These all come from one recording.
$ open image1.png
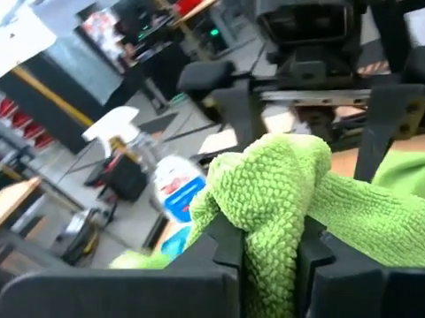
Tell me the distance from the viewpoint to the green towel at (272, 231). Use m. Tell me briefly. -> 0.072 metres from the camera.
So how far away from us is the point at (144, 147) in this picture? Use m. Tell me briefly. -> Maybe 0.522 metres.
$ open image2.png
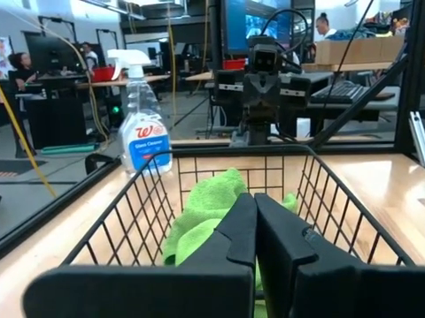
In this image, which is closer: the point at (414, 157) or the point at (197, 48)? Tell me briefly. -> The point at (414, 157) is closer to the camera.
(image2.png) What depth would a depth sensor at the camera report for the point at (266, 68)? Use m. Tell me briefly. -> I'd estimate 0.595 metres.
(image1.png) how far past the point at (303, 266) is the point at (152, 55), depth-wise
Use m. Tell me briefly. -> Roughly 4.149 metres.
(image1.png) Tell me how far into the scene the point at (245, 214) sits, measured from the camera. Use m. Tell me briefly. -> About 0.077 metres.
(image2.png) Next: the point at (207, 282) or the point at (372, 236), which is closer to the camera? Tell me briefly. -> The point at (207, 282), it seems.
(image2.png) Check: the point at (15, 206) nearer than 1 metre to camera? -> no
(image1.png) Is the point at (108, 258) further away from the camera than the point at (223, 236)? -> yes
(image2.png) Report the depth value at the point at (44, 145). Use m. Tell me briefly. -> Depth: 4.146 metres.
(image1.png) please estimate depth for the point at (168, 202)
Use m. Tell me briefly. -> 0.562 metres, roughly.
